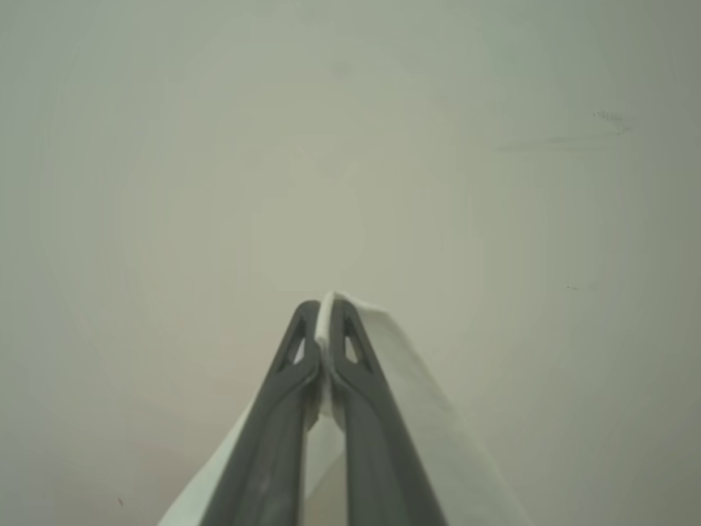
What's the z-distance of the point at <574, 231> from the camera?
0.384 metres.
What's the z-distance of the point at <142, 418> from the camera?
0.341 metres.
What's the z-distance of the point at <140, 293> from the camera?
0.395 metres.
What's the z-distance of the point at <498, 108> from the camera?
0.368 metres.
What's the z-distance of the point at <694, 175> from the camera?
0.369 metres.
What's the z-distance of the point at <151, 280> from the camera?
0.400 metres.
